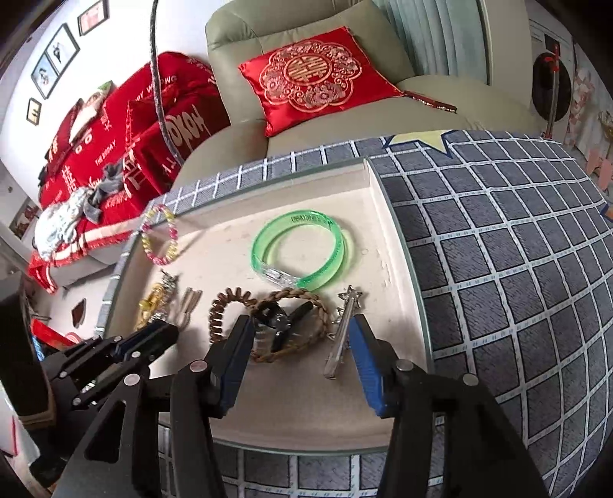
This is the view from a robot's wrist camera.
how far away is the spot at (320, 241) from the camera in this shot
Roughly 195 mm.
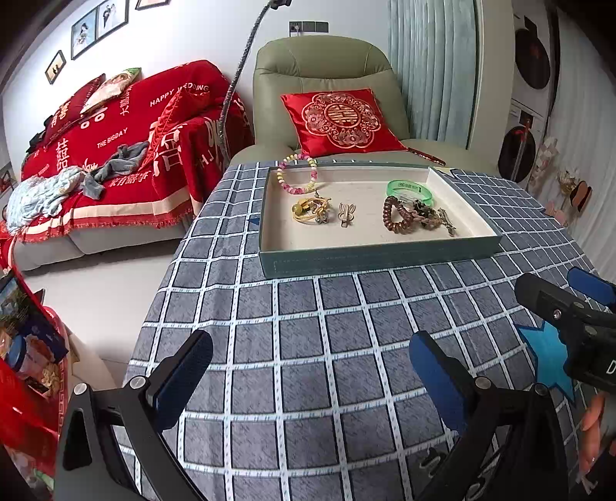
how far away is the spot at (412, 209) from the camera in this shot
Roughly 278 mm.
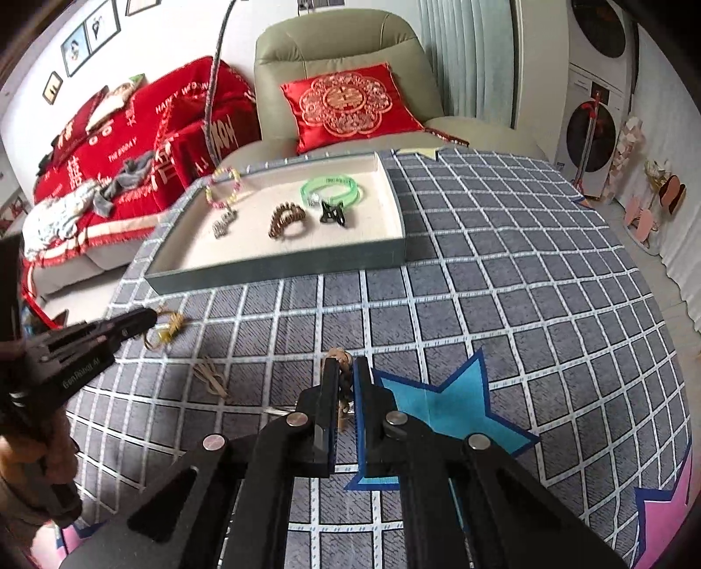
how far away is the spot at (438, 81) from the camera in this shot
Roughly 922 mm.
